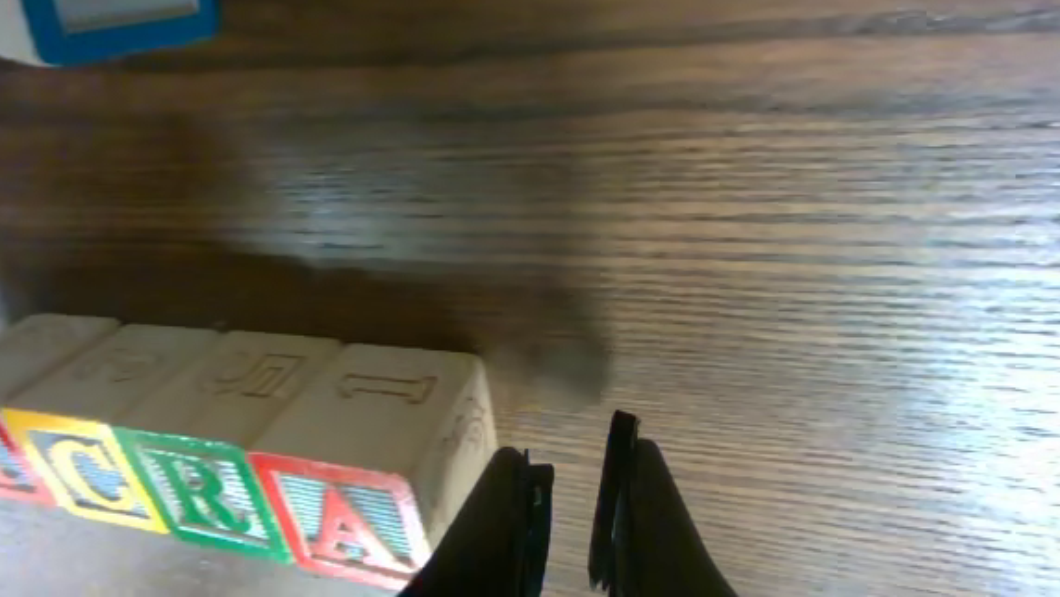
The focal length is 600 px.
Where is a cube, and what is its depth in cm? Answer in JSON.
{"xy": [375, 451], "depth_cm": 9.4}
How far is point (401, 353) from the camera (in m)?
0.12
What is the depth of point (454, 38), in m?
0.09
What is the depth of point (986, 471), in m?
0.10
